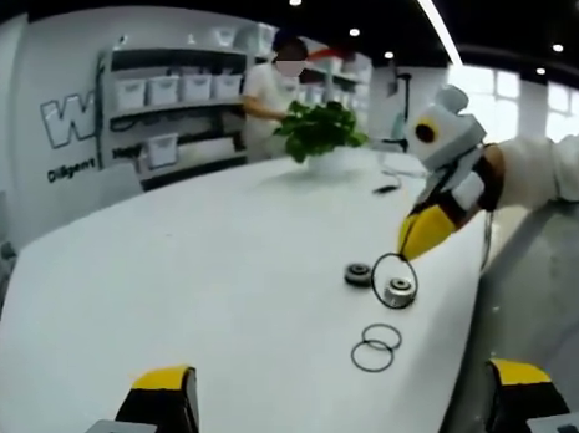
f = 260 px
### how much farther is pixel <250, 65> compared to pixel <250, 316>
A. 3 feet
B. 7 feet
B

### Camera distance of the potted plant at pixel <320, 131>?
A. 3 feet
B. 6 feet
A

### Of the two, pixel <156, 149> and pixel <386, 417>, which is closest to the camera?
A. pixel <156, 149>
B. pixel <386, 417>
B

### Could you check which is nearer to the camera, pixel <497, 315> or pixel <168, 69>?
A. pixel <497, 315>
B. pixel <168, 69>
A

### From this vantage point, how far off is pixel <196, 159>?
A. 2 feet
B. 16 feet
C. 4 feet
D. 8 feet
D

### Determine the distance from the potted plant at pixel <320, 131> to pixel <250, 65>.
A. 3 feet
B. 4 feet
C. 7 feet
C

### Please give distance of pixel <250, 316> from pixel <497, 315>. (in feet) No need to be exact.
1 foot.

